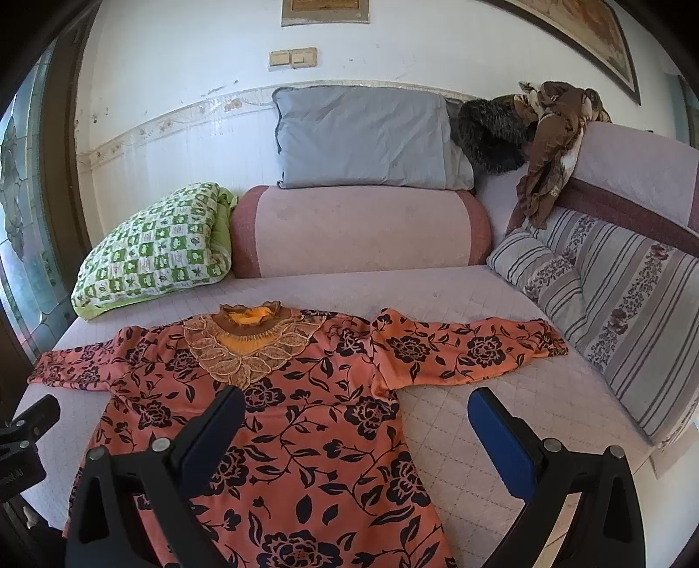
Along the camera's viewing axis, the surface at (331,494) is 22.9cm out.
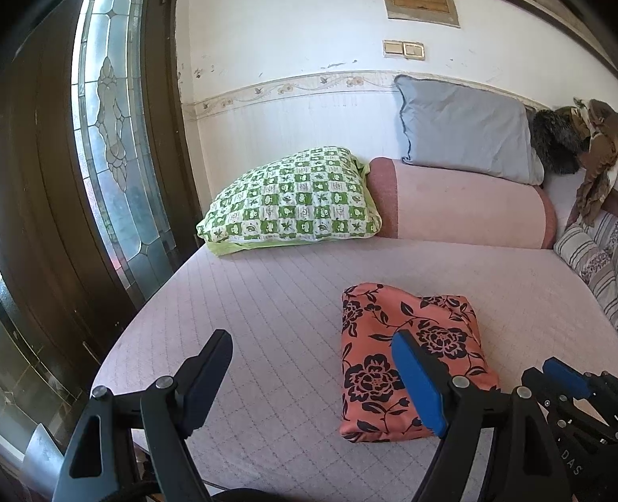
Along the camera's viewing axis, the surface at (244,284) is 57.6cm out.
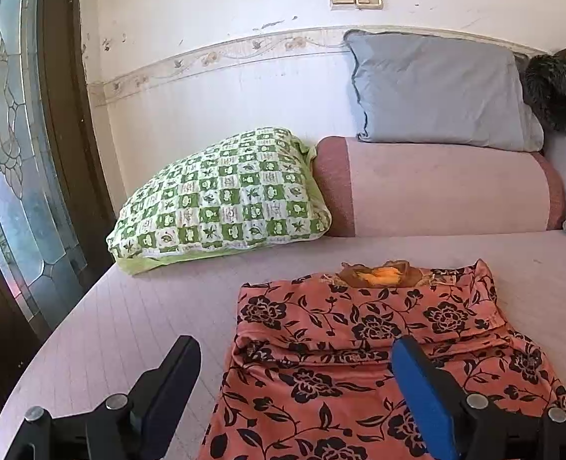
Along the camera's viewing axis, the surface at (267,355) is 39.4cm out.
